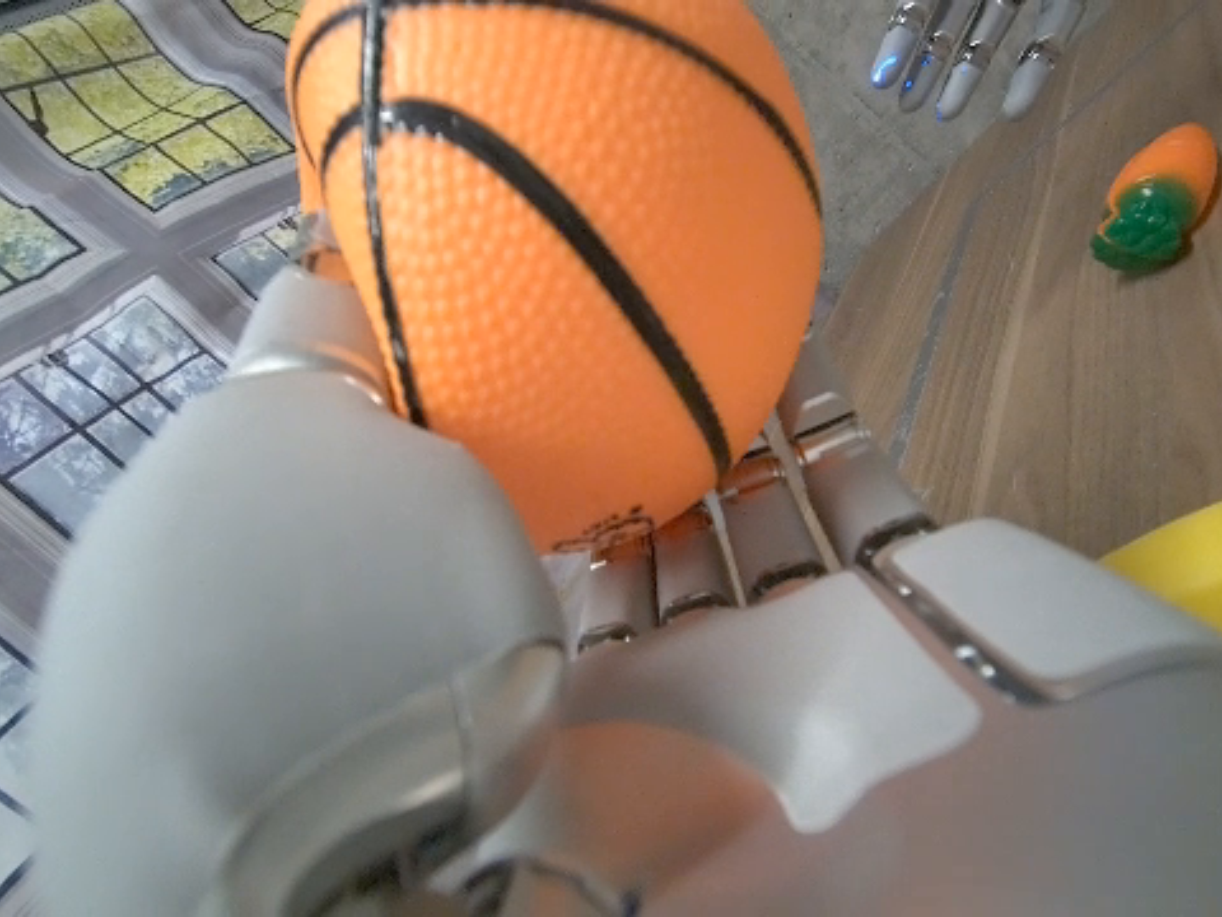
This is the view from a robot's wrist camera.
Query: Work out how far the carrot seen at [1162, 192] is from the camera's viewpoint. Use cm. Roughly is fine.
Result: 27 centimeters
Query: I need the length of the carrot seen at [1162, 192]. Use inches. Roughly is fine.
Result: 3 inches
